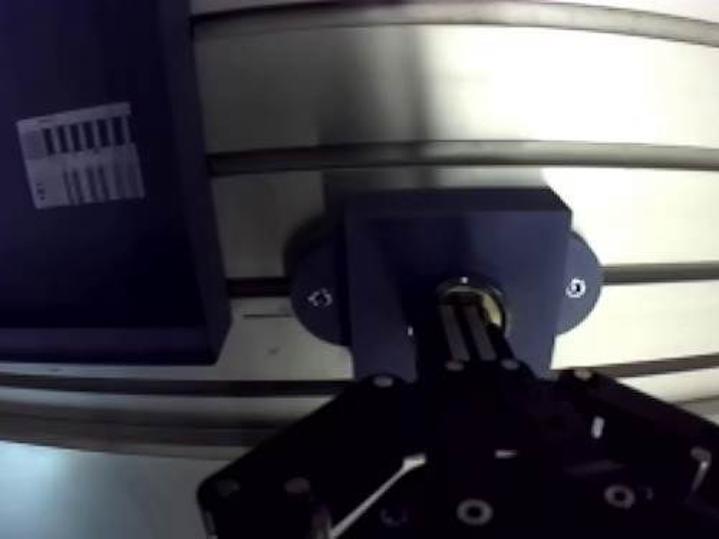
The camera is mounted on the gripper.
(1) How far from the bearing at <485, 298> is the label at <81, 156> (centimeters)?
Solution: around 15.2 centimeters
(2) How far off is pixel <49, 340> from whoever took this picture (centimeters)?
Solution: around 19.1 centimeters
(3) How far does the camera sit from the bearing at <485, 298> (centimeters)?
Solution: around 17.6 centimeters
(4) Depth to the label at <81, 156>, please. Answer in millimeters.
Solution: around 181 millimeters
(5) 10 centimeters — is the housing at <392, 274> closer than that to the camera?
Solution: no
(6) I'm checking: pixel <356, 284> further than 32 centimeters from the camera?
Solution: no
